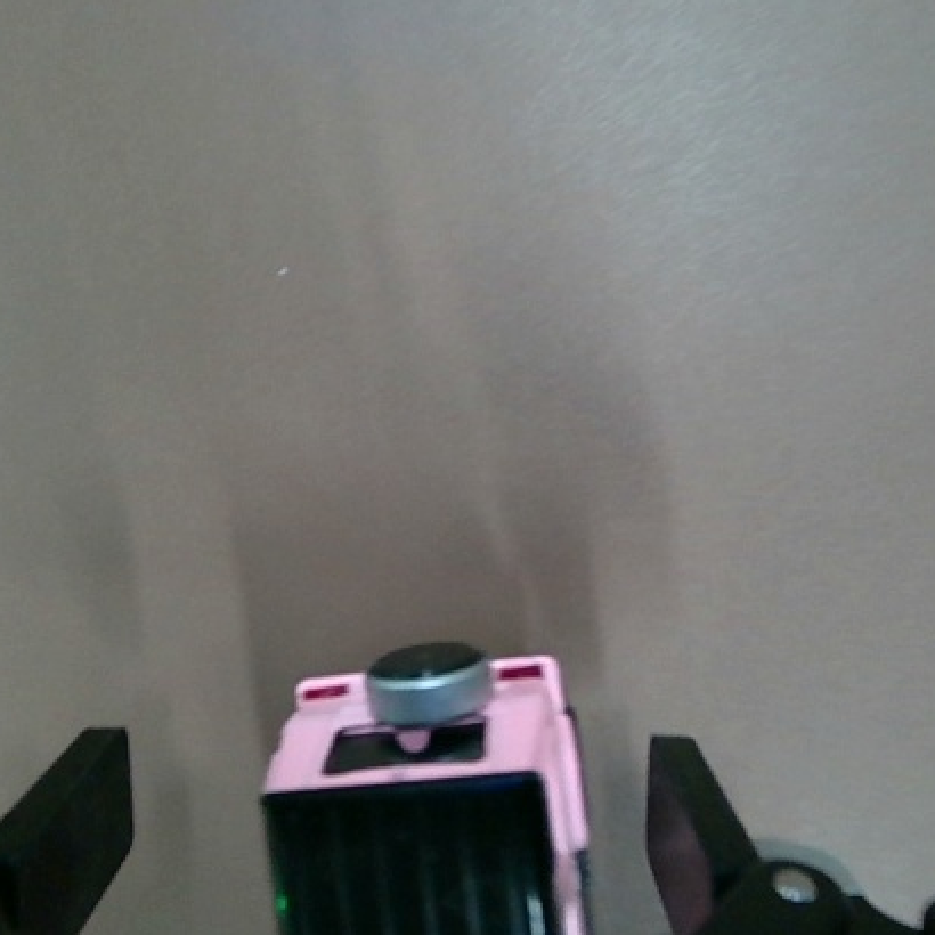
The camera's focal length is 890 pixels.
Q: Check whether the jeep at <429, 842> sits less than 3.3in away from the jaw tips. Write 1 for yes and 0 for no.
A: 1
